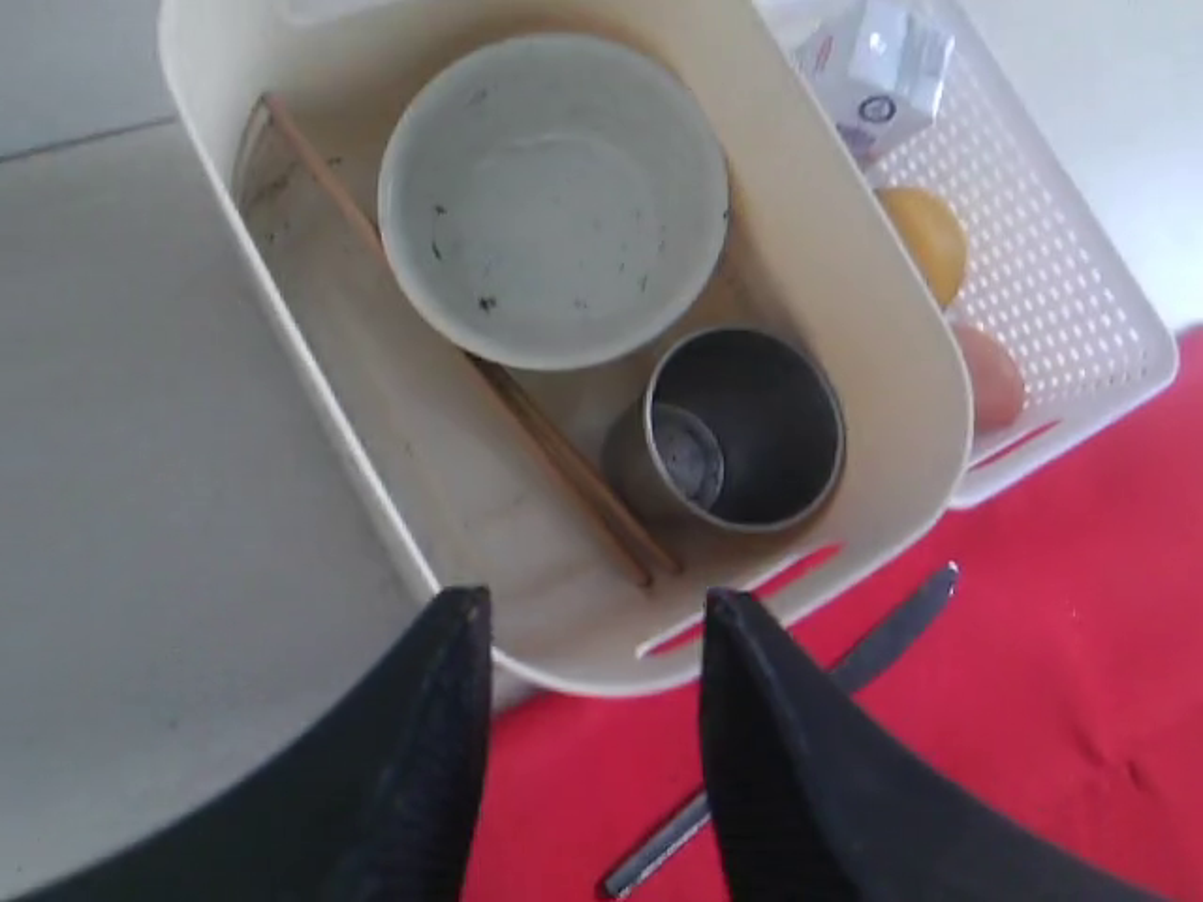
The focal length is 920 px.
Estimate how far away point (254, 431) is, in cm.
36.5
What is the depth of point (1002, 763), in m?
0.41
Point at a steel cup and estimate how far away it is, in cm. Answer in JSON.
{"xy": [743, 429], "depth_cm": 38.3}
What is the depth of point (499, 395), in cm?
37.3
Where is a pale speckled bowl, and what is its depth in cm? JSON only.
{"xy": [555, 198], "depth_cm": 36.3}
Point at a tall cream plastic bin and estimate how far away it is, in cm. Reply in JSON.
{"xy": [874, 359], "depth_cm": 31.6}
